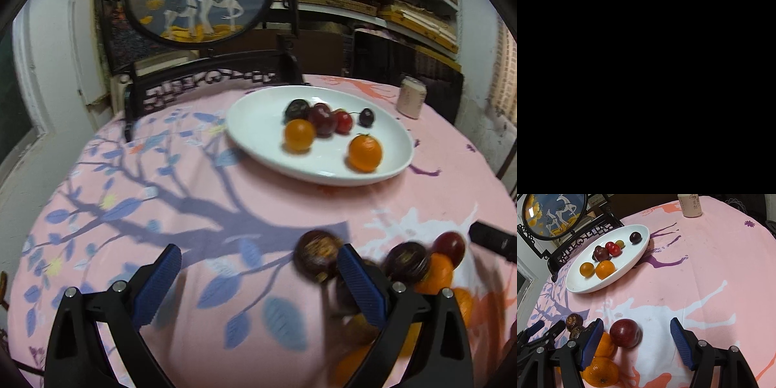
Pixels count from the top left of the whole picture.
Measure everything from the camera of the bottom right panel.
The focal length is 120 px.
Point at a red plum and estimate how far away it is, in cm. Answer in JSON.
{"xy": [624, 333], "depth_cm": 13.0}
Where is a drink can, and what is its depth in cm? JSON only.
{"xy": [691, 202], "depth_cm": 24.8}
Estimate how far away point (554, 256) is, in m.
0.443
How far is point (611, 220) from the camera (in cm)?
42.7
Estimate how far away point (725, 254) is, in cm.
16.4
